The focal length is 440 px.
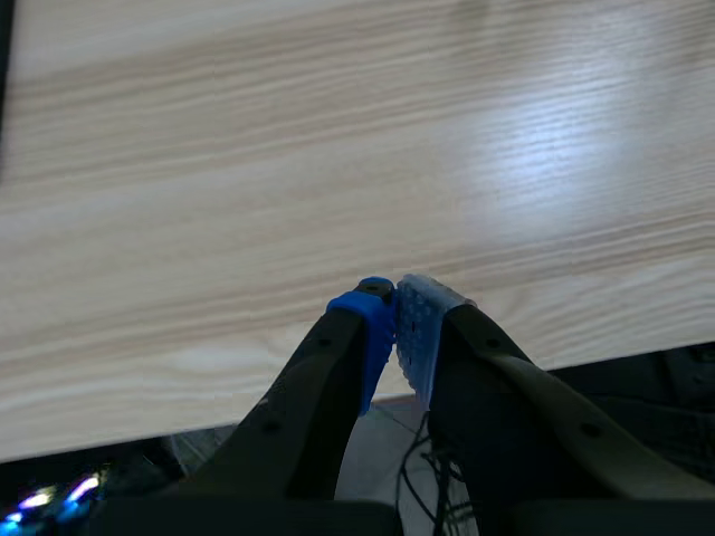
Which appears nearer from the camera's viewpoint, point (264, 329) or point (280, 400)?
point (280, 400)

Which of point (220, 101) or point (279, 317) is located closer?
point (279, 317)

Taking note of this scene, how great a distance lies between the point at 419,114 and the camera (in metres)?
0.211

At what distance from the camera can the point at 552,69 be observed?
20.8cm

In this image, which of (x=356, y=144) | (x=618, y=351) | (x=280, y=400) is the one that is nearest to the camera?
(x=280, y=400)

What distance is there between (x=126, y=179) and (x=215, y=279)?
7.5 centimetres

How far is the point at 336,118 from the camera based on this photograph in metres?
0.216

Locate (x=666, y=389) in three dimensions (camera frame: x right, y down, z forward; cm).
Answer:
(26.8, 9.8, 38.0)

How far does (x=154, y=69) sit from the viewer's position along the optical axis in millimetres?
235

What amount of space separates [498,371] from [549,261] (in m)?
0.126

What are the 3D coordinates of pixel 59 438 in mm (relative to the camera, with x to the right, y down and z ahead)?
(-135, 73, 196)

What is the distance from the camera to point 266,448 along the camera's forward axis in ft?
0.206

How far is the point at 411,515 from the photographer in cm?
84.5

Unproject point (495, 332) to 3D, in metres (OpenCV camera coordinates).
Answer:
(0.027, 0.011, 0.089)

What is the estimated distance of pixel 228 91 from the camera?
227 millimetres

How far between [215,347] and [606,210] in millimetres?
183

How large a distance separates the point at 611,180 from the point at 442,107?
83mm

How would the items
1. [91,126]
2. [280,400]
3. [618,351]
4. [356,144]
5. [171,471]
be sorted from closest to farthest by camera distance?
[280,400] < [618,351] < [356,144] < [91,126] < [171,471]

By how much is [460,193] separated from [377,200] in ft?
0.125

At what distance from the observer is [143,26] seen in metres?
0.243

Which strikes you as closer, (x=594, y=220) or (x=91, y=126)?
(x=594, y=220)

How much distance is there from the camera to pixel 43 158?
0.231m

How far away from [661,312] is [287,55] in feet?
0.700
